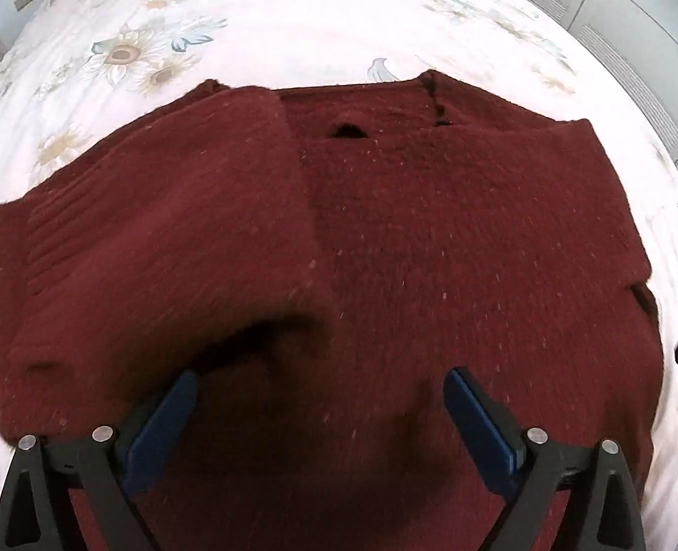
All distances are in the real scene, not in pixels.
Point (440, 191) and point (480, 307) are 7 cm apart.
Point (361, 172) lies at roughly 16 cm from the camera.
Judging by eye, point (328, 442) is 12 cm from the camera.
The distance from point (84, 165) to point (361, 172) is 18 cm.
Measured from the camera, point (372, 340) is 14 cm away.
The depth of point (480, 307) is 15 cm.
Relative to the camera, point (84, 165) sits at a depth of 14 cm.
